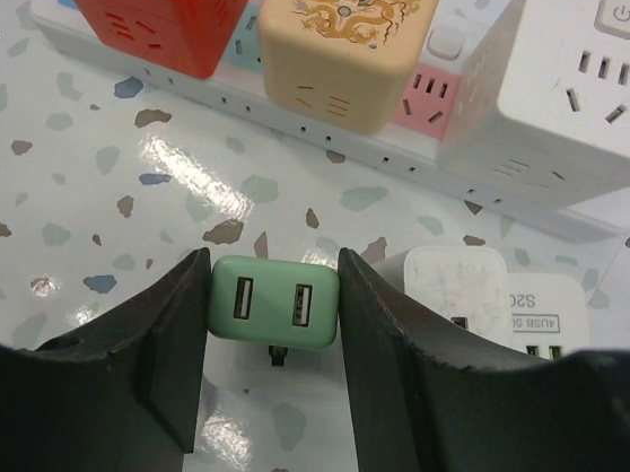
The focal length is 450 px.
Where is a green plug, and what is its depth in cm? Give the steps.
Position in the image: (267, 302)
Opposite edges: (210, 295), (336, 310)
Size in pixels = √((336 − 210)² + (310 − 295)²) = 127 px
True size ≈ 3.7 cm
Distance from the camera = focal length × true size / size in pixels = 450 × 3.7 / 127 = 13.1 cm
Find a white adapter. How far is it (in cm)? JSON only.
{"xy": [537, 130], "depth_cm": 13.8}
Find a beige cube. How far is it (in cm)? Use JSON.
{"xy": [348, 9], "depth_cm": 14.6}
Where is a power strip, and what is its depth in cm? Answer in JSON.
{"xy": [402, 153], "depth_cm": 19.9}
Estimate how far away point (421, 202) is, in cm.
22.2
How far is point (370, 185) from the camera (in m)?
0.225
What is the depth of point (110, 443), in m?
0.065
